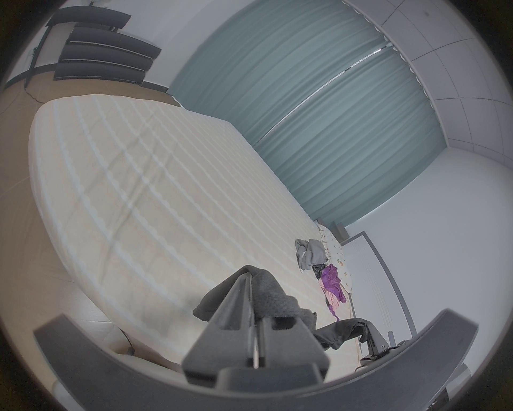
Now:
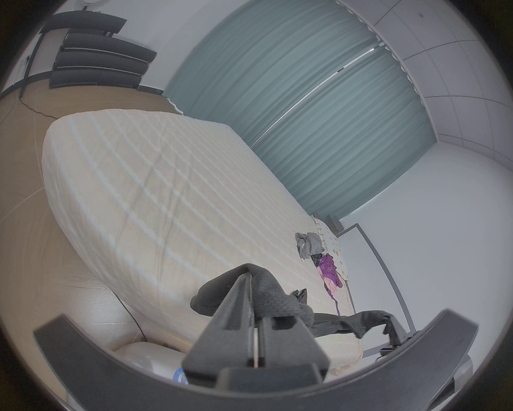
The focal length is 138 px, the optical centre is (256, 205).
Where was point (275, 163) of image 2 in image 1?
[278, 165]
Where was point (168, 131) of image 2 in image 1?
[155, 118]
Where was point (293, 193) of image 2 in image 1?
[297, 197]
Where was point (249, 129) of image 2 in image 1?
[252, 127]
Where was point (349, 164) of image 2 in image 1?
[356, 168]
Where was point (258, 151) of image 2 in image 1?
[261, 151]
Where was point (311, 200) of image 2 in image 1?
[316, 205]
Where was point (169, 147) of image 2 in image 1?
[151, 133]
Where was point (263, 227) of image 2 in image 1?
[255, 230]
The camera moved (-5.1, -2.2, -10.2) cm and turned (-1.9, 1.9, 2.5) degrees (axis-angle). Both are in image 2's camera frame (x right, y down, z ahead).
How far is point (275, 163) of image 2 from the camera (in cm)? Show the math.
Match in image 1: (278, 165)
Lens distortion: small
Corrected for the turn = (278, 165) rotated by (1.9, -1.9, -2.5) degrees = (272, 159)
Shift in y = 159 - 163 = -4 px, too small to triangulate
Depth by eye ~ 176.2 cm
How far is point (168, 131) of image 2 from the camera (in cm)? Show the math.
Match in image 1: (155, 118)
Lens distortion: too large to triangulate
Depth by eye ~ 50.2 cm
